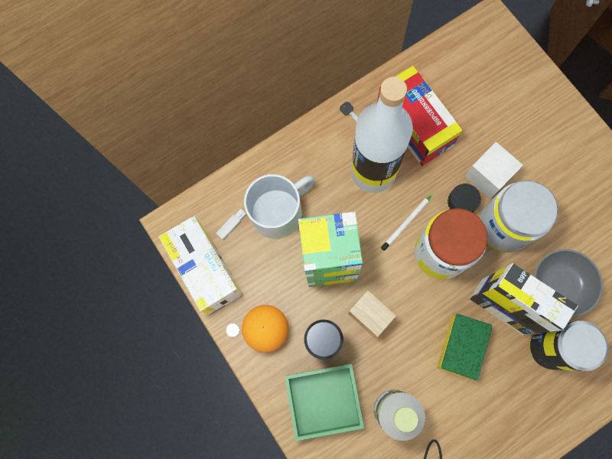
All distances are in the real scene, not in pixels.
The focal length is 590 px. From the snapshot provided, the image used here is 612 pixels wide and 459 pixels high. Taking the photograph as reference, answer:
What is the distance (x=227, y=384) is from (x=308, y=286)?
3.310 ft

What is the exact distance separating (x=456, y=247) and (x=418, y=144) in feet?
0.652

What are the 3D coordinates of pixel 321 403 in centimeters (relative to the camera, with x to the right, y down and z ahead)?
(2.4, 26.5, 89.0)

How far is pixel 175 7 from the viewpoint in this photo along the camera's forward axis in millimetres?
879

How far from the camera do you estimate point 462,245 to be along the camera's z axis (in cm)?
80.7

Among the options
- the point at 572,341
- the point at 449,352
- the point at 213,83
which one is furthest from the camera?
the point at 213,83

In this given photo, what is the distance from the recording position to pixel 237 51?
1.086 metres

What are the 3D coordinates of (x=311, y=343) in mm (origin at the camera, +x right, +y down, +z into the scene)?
(8, 153, 782)

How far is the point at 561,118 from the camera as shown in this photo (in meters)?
0.980

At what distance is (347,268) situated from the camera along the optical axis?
0.792 m

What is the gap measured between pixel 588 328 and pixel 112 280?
4.943 feet

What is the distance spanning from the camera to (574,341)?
782mm

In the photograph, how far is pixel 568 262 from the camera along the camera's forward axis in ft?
3.009

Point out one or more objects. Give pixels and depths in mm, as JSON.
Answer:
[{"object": "jar", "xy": [450, 243], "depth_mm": 808}, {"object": "bottle", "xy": [399, 415], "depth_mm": 753}, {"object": "cube", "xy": [493, 170], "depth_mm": 907}, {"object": "pen", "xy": [405, 223], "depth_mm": 941}]

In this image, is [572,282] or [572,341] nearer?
[572,341]

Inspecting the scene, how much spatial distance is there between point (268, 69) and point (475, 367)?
2.364 feet

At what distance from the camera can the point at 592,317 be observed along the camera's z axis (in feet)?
2.976

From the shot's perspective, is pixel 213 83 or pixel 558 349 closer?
pixel 558 349
